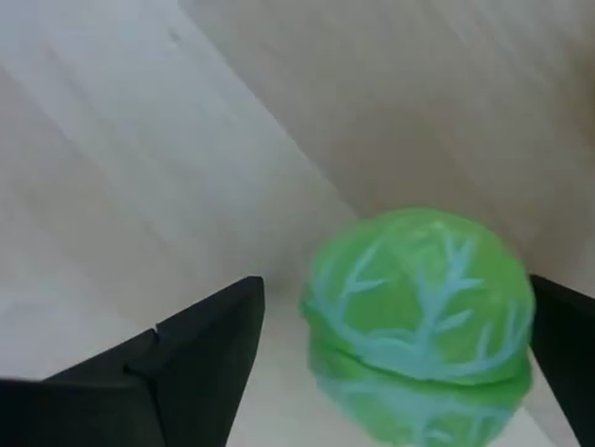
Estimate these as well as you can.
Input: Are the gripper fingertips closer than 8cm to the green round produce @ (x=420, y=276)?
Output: Yes
